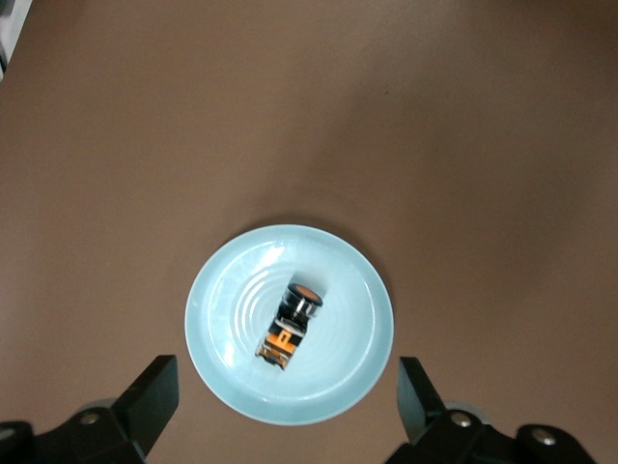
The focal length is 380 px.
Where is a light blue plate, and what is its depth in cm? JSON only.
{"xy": [338, 362], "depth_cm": 35.1}
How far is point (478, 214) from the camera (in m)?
0.334
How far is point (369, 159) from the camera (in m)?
0.329
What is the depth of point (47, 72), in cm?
32.3
